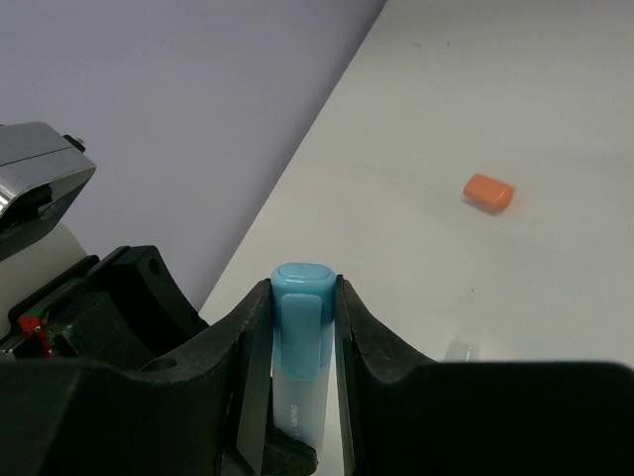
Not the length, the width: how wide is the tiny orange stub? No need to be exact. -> 24 millimetres
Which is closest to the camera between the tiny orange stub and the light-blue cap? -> The light-blue cap
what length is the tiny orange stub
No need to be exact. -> 40 millimetres
